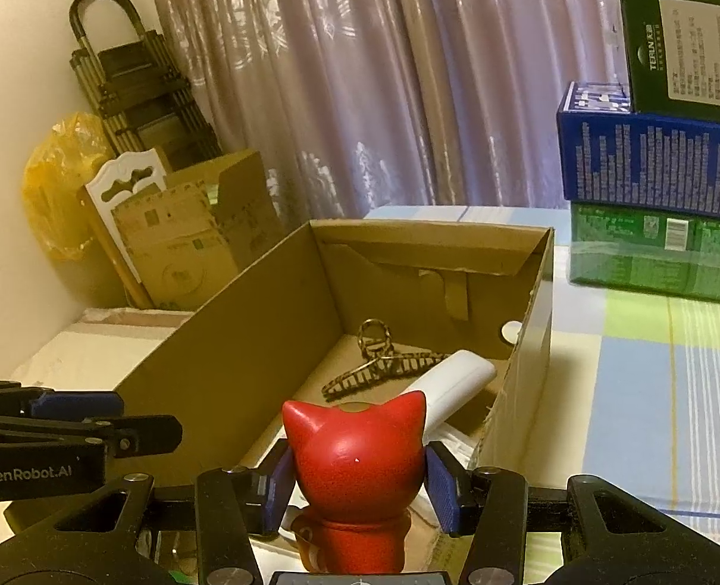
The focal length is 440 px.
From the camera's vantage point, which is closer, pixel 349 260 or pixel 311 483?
pixel 311 483

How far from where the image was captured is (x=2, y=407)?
0.170 m

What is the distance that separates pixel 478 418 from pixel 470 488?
245 mm

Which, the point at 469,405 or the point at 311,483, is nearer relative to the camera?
the point at 311,483

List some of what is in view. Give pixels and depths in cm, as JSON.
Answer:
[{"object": "open cardboard box", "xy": [219, 373], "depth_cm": 32.0}, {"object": "long white remote", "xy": [451, 379], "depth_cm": 30.6}, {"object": "checked tablecloth", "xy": [689, 385], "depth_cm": 29.4}]

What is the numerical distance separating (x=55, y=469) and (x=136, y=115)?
5.773 feet

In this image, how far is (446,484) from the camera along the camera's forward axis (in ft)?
0.329

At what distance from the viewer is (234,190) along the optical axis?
109.2cm

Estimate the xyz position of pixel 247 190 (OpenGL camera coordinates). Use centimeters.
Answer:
(-29.4, 27.4, -113.6)

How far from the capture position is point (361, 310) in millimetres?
427

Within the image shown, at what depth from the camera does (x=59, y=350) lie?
4.097ft

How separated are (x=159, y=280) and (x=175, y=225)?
220mm

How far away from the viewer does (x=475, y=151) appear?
1.399m

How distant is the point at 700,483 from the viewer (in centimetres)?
22.2

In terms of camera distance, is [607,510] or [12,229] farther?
[12,229]

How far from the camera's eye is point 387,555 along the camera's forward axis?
0.387ft

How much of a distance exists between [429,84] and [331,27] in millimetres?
407

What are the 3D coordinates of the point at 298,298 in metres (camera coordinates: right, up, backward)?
(-0.054, -0.005, -0.394)
